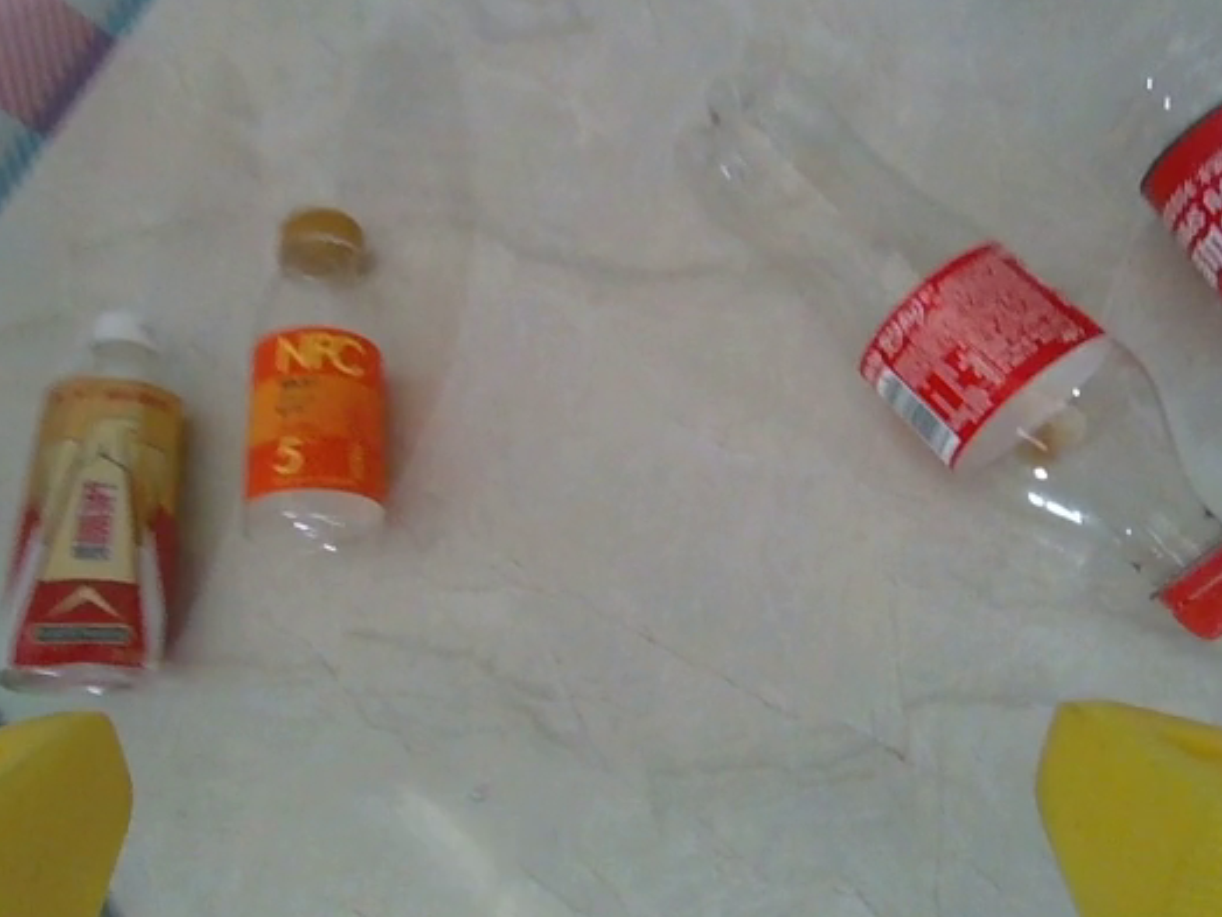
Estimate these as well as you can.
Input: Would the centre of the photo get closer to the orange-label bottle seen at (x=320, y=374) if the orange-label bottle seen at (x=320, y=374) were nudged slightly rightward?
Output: yes
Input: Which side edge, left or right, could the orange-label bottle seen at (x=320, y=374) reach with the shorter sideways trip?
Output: left
